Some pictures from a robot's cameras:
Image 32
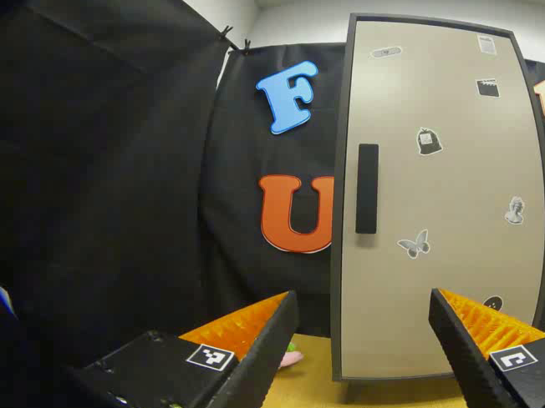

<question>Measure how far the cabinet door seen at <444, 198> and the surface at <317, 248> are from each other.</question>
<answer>553 mm</answer>
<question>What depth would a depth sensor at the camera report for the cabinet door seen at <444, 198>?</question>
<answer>334 mm</answer>
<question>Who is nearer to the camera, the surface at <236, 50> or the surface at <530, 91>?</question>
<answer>The surface at <530, 91></answer>
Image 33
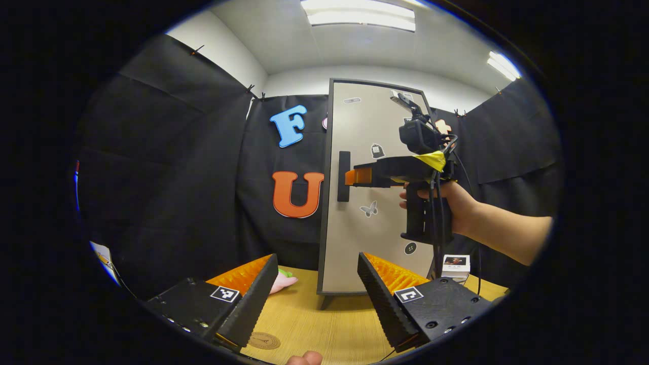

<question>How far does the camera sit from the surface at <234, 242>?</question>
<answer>857 mm</answer>
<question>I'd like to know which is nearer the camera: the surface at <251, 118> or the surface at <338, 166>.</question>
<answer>The surface at <338, 166></answer>
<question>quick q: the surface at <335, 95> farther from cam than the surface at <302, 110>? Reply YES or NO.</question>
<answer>NO</answer>
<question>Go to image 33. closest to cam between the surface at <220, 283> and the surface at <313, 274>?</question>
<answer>The surface at <220, 283></answer>
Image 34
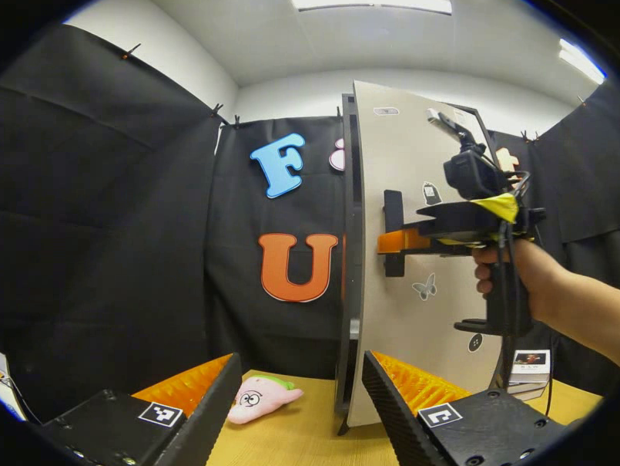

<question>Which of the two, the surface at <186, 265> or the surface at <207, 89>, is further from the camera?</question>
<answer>The surface at <207, 89></answer>
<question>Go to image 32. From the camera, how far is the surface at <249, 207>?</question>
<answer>974 mm</answer>
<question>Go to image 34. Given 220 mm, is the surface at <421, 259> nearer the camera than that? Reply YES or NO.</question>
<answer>NO</answer>
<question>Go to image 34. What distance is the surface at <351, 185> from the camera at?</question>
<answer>488 mm</answer>
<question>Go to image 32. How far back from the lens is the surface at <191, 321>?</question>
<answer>932 mm</answer>
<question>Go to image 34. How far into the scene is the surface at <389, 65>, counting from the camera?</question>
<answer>1724 mm</answer>
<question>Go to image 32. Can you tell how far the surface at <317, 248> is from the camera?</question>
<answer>849 mm</answer>
